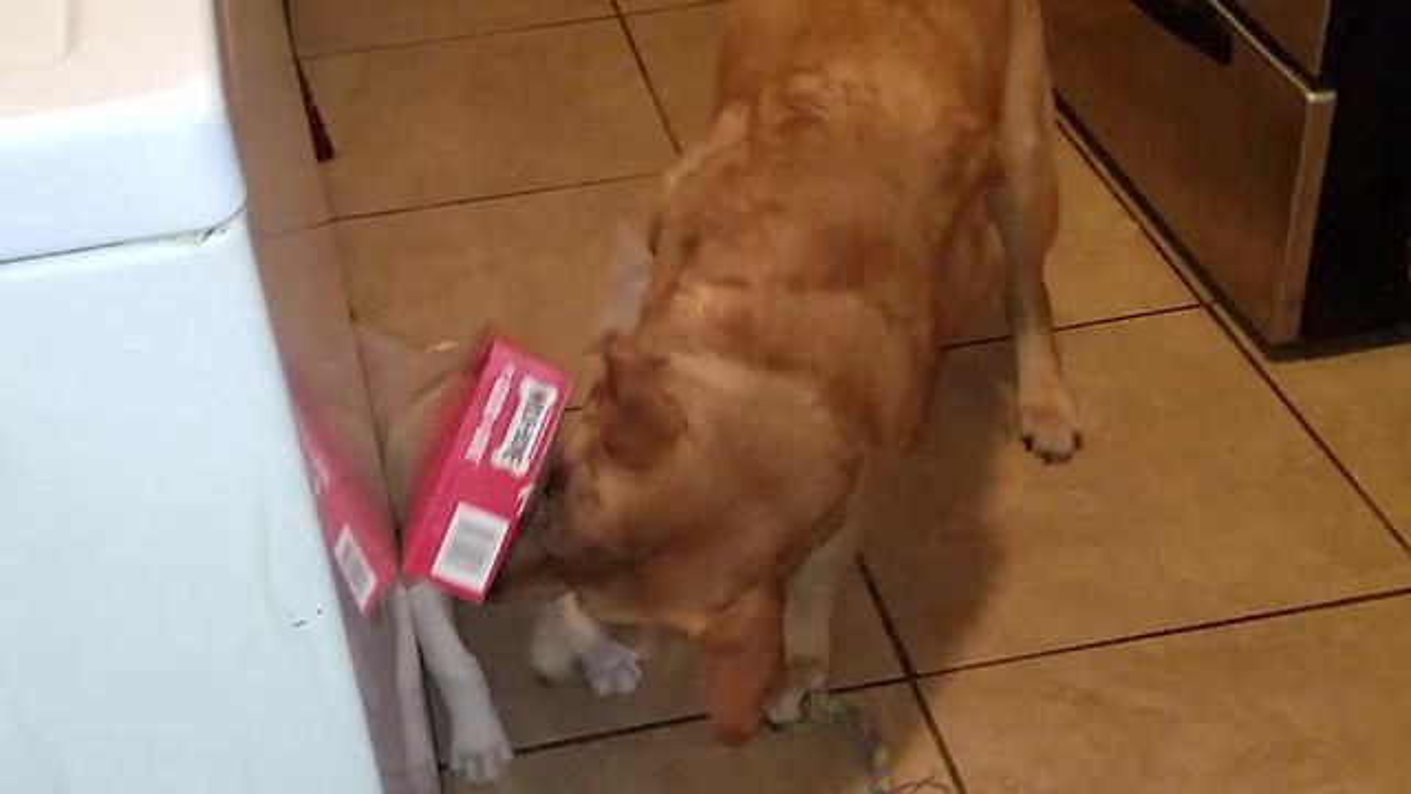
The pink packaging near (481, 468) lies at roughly 165 cm from the camera.
